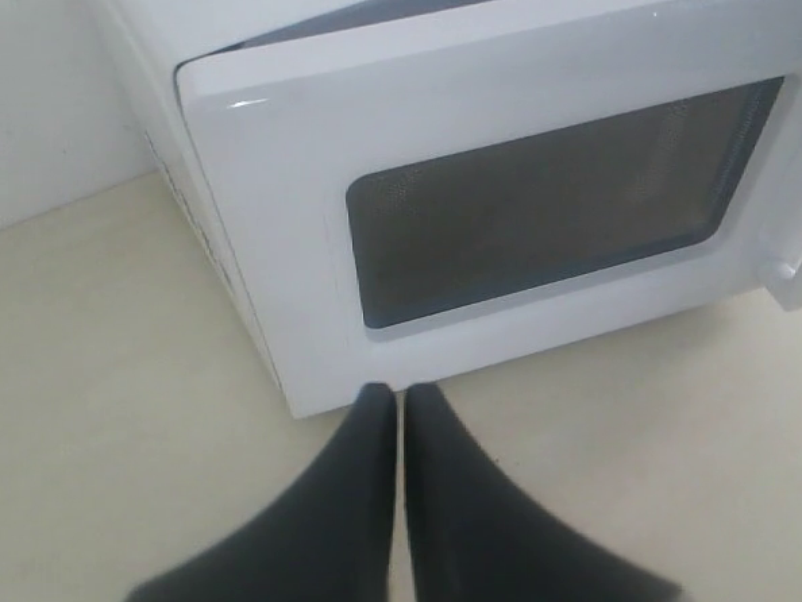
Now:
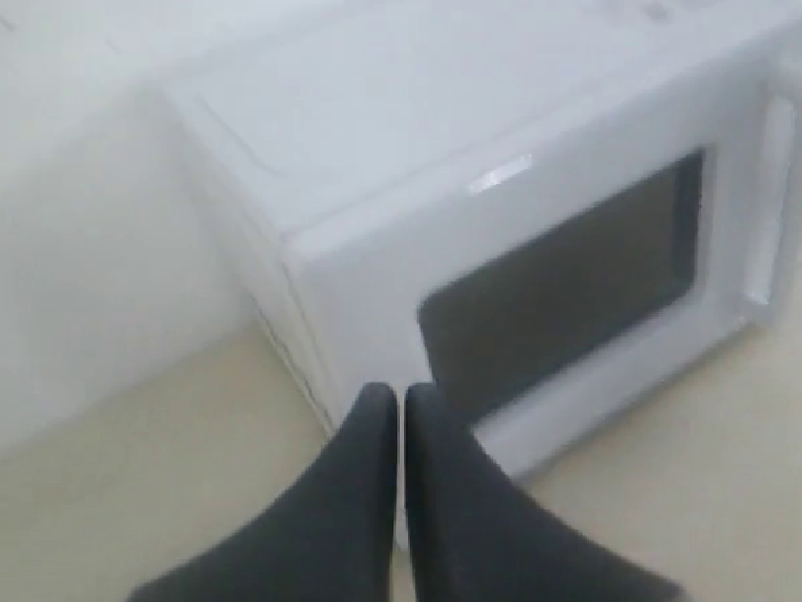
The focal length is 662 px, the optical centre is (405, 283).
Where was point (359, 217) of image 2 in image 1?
[283, 56]
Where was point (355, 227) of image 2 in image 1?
[276, 68]
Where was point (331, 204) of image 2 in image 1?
[247, 32]
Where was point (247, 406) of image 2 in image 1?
[138, 266]
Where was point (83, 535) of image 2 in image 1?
out of view
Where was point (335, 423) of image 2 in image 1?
[235, 302]
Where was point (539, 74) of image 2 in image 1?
out of view
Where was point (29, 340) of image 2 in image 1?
out of view
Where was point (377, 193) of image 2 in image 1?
[309, 27]
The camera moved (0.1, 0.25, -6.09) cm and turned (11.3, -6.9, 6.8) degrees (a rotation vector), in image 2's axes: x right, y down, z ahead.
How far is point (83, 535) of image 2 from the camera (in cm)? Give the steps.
Same point in image 1: out of view, so can't triangulate
Depth by eye ≈ 54.1 cm
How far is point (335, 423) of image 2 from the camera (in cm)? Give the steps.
Same point in image 1: (235, 302)
Lens distortion: small
Without the rotation = (235, 302) rotated by (-11.3, 6.9, -6.8) degrees = (326, 449)
Parallax in y = 449 - 423 = 26 px
Pixels from centre = 449 - 283 = 166 px
Depth = (focal length * move down - pixels from centre * move ahead) / parallax = (662 * 0.25 - 166 * (-6.09)) / 26 = (165.5 - (-1010.94)) / 26 = 1176.44 / 26 = 45.2 cm
